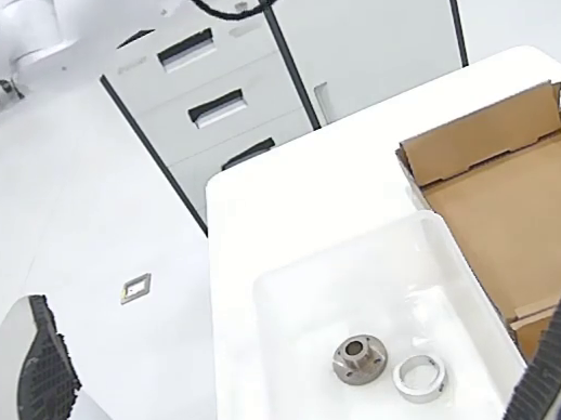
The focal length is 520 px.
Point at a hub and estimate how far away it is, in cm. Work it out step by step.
Location: (357, 359)
Opposite edges: (333, 366), (386, 353)
Size in the image = √((386 − 333)² + (366 − 353)²) = 55 px
Actual size ≈ 5.5 cm
Depth = focal length × actual size ÷ size in the image = 520 × 5.5 ÷ 55 = 52.0 cm
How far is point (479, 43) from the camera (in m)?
2.345
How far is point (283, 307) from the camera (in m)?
0.557
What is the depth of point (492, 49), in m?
2.276
